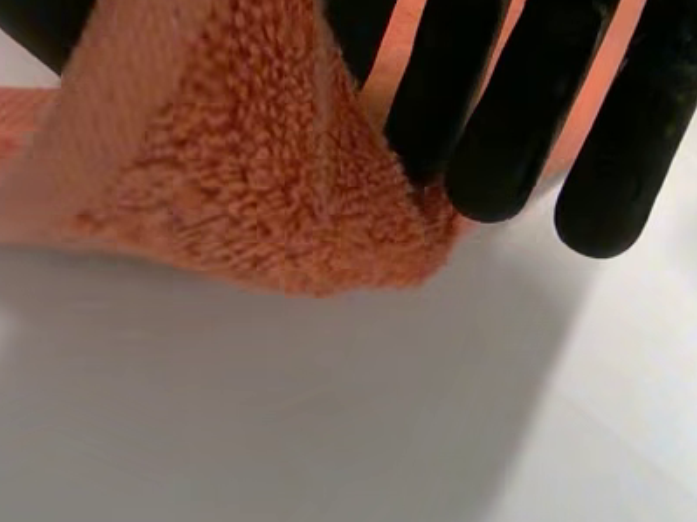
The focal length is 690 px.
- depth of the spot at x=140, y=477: 3.8 inches.
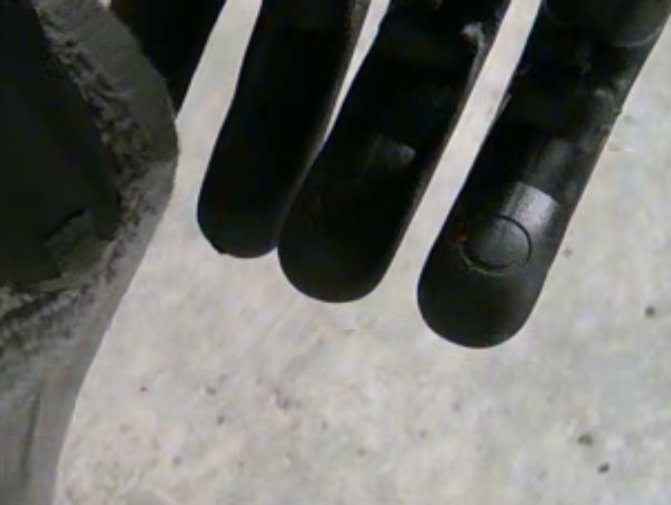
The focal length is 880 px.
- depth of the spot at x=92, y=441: 20.7 inches.
